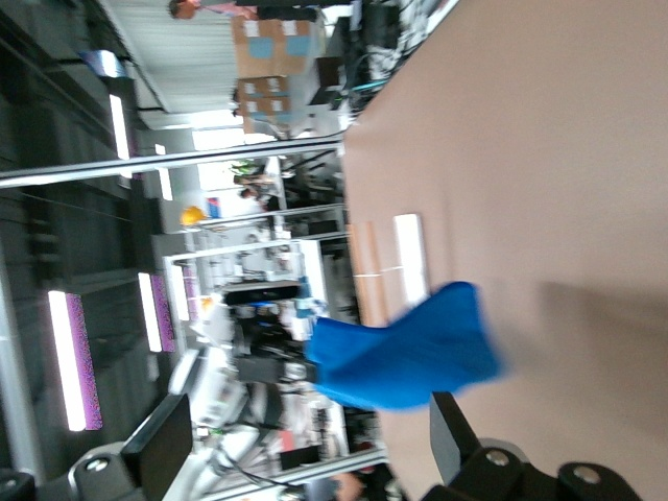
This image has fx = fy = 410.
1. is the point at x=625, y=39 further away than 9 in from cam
yep
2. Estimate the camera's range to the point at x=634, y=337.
15.3 in
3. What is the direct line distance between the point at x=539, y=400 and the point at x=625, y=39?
17.1 in
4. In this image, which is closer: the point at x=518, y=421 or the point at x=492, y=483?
the point at x=492, y=483
